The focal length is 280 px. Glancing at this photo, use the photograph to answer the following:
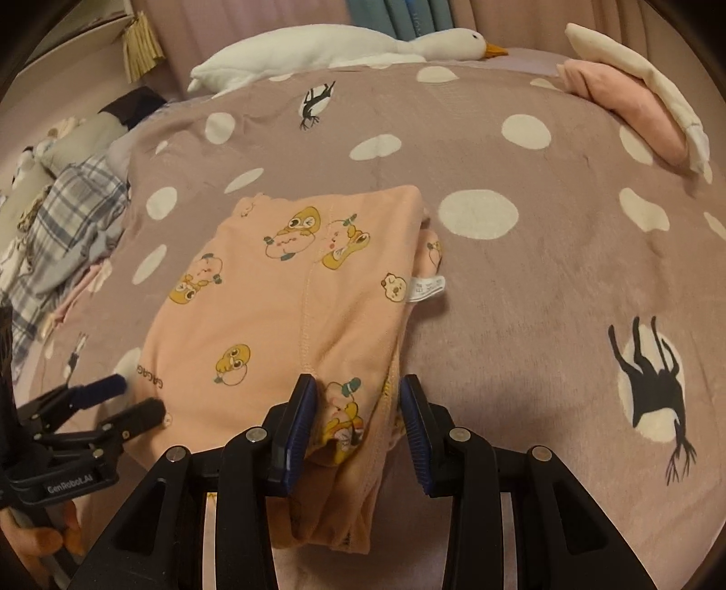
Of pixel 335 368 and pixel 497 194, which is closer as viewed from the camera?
pixel 335 368

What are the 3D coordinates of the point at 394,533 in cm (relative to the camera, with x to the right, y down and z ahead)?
(1.4, 9.2, 8.8)

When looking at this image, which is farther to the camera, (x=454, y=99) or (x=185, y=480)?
(x=454, y=99)

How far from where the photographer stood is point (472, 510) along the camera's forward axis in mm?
48

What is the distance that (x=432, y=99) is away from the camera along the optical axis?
0.296 meters

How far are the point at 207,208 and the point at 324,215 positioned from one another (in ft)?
0.863

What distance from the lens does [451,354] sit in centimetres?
13.0

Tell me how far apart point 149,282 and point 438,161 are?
1.178 feet

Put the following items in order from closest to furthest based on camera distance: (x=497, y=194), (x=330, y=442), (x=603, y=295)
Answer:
(x=330, y=442)
(x=603, y=295)
(x=497, y=194)

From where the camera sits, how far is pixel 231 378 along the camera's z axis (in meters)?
0.130

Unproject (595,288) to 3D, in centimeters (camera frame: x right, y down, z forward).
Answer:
(14.6, -1.4, 12.9)

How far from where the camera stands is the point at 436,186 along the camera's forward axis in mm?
229

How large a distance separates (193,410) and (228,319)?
58 millimetres

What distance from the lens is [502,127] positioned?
0.263m

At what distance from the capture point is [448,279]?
16.0 cm

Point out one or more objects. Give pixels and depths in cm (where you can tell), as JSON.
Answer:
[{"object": "plush goose", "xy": [344, 43]}, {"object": "peach garment", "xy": [282, 309], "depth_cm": 14.9}, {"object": "bed blanket", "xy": [521, 295], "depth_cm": 14.3}]

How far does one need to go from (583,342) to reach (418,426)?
104mm

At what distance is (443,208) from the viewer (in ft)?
0.680
